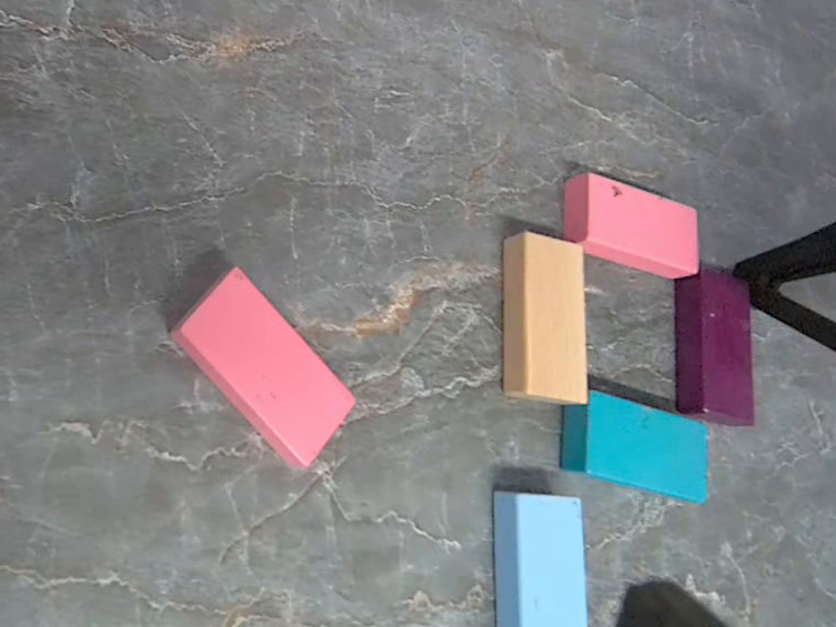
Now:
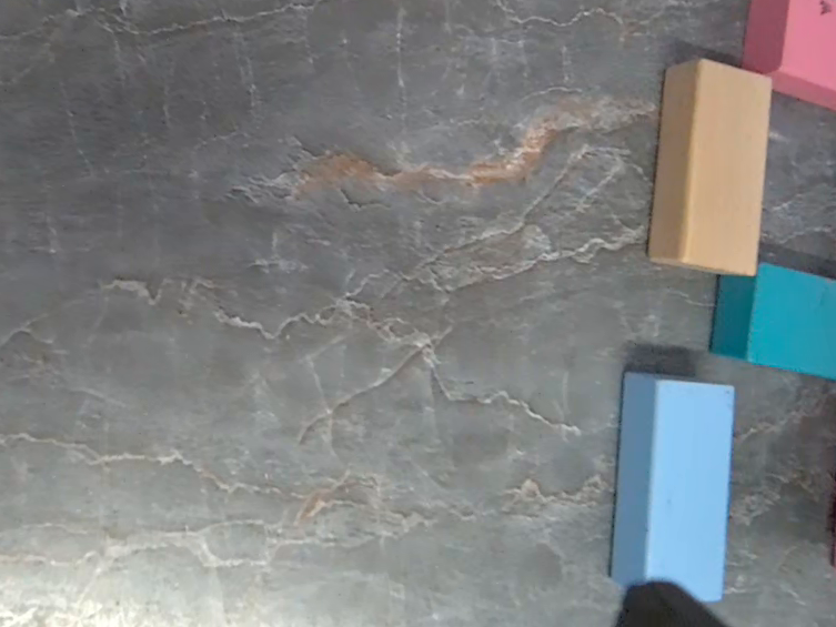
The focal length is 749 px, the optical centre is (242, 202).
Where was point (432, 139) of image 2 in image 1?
[322, 299]
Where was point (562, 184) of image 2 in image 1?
[428, 333]
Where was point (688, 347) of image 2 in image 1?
[544, 468]
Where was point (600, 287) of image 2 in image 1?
[466, 418]
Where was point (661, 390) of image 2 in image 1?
[520, 502]
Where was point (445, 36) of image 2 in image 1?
[328, 218]
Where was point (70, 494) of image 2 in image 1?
[20, 616]
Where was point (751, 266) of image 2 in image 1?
[582, 396]
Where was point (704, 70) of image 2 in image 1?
[529, 241]
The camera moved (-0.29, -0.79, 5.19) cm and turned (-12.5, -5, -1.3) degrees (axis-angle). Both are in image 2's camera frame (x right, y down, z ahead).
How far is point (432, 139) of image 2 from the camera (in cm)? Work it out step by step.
Match in image 1: (322, 299)
Lens distortion: small
Without the rotation = (322, 299) rotated by (12.5, 5, 1.3) degrees = (388, 138)
Disparity in x = 388 - 432 = -44 px
Pixels from centre = 388 - 242 = 146 px
Depth = (focal length * move right - pixels from centre * move ahead) / disparity = (749 * (-0.29) - 146 * 5.19) / (-44) = (-217.21 - 757.74) / (-44) = -974.95 / (-44) = 22.2 cm
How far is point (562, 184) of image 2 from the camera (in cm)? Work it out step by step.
Match in image 1: (428, 333)
Lens distortion: small
Without the rotation = (428, 333) rotated by (12.5, 5, 1.3) degrees = (495, 174)
Disparity in x = 495 - 562 = -67 px
Pixels from centre = 495 - 242 = 253 px
Depth = (focal length * move right - pixels from centre * move ahead) / disparity = (749 * (-0.29) - 253 * 5.19) / (-67) = (-217.21 - 1313.07) / (-67) = -1530.28 / (-67) = 22.8 cm
